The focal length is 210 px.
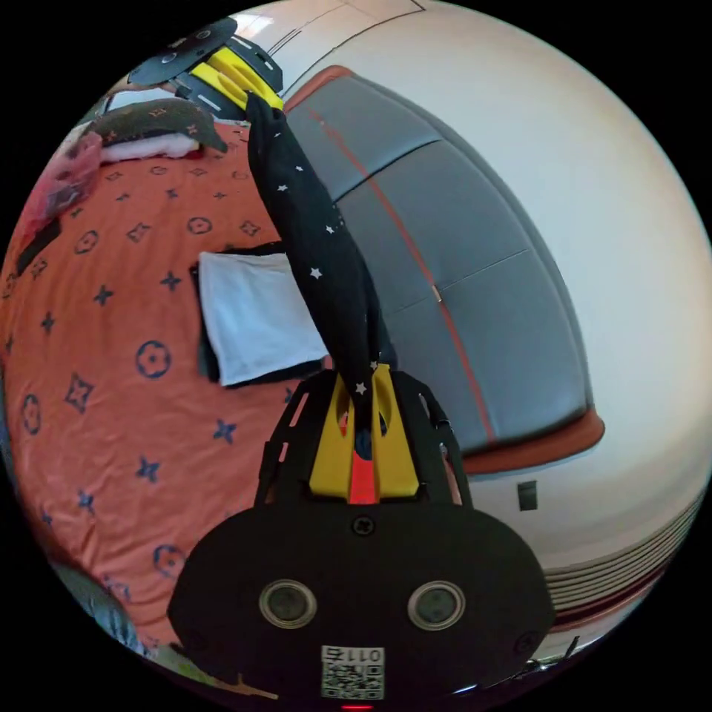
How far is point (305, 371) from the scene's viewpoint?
431mm
